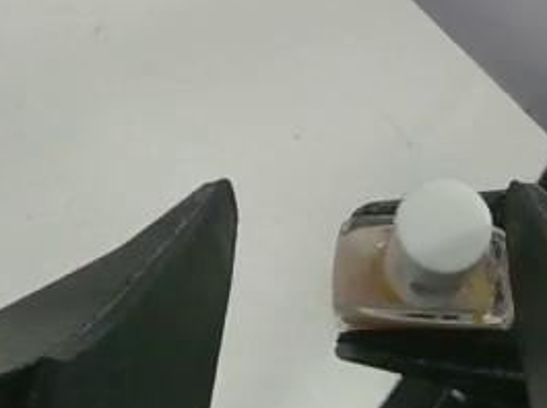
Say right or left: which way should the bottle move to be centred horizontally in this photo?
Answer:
Left
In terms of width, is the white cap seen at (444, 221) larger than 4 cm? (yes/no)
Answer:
No
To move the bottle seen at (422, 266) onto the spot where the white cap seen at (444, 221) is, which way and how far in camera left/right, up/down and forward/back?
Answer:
0.4 cm to the right, then 0.7 cm up, then 0.1 cm forward
